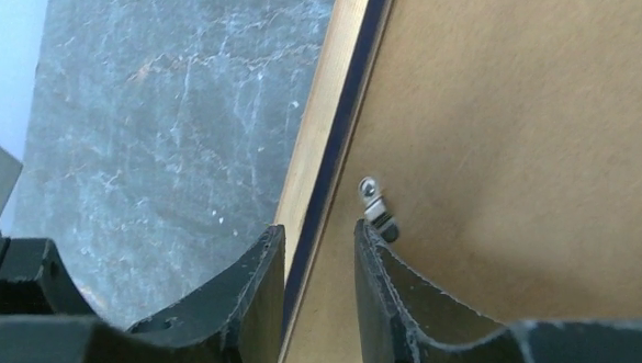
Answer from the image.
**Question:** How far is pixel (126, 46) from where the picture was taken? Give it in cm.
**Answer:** 32.7

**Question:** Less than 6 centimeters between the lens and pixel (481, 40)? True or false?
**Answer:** false

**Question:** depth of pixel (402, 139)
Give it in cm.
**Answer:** 15.0

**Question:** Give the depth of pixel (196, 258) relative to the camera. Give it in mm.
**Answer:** 249

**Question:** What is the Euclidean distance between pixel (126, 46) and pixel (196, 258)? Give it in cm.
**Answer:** 17.0

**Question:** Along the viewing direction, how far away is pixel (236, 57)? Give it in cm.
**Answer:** 22.8

